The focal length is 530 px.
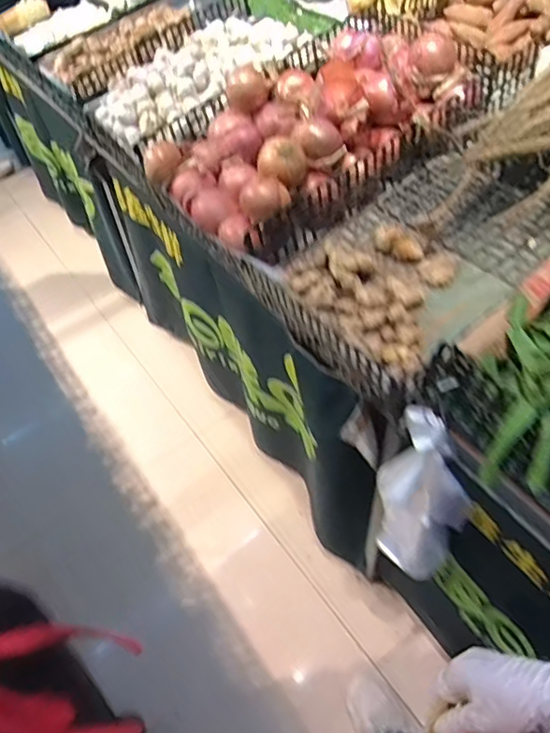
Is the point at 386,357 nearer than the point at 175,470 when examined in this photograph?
Yes

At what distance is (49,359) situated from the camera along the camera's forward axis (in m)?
1.881

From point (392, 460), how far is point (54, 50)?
1570 mm

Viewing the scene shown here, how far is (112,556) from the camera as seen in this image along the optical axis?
141.3cm

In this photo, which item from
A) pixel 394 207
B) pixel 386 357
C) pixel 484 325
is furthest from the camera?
pixel 394 207

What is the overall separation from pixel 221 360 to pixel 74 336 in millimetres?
756

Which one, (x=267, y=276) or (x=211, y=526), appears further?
(x=211, y=526)

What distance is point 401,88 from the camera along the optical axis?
957 millimetres

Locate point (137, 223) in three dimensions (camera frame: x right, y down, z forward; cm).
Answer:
(-37.2, -38.7, 144.4)

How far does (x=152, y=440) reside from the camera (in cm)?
164.8

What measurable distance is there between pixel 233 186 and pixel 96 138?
50.5cm

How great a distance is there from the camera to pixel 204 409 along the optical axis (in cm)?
167.4

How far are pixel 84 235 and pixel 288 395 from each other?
1519mm

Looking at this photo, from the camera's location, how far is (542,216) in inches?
36.10

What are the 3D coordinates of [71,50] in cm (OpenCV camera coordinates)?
(-60.2, -93.7, 157.6)

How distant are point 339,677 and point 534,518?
0.793 m

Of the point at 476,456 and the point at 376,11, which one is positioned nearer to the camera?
the point at 476,456

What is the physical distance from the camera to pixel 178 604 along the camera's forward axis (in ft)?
4.437

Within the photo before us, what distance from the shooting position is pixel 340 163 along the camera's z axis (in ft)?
3.230

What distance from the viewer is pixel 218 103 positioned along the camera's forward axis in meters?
1.165

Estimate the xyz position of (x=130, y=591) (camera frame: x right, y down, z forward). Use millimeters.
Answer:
(-371, 578, 1367)

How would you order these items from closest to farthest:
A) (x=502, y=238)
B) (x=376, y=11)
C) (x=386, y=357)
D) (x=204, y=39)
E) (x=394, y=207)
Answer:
(x=386, y=357)
(x=502, y=238)
(x=394, y=207)
(x=376, y=11)
(x=204, y=39)

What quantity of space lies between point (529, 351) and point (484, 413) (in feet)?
0.324
